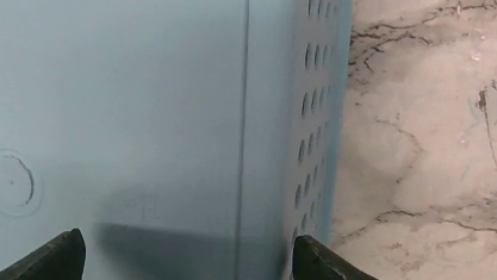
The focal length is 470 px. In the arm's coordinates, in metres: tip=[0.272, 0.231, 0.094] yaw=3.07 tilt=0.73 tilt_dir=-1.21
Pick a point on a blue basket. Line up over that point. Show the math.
Blue basket: pixel (117, 68)
Spot straight below the gripper: (185, 246)
Gap right in the image: about -0.019 m
Gap up in the image: about 0.056 m
Image right, in the arm's axes = (cos(yaw), sin(yaw)) = (cos(3.07), sin(3.07)) = (-0.997, 0.072)
Image up, in the arm's axes = (-sin(yaw), cos(yaw)) = (-0.072, -0.997)
Move = gap right * image right + gap up * image up = -0.019 * (-0.997, 0.072) + 0.056 * (-0.072, -0.997) = (0.015, -0.057) m
New position = tip + move = (0.272, 0.231) + (0.015, -0.057) = (0.287, 0.174) m
Distance to move = sqrt(0.015^2 + (-0.057)^2) = 0.059 m
Lined up to begin with (within 0.02 m)? 0.059 >= 0.02, so no
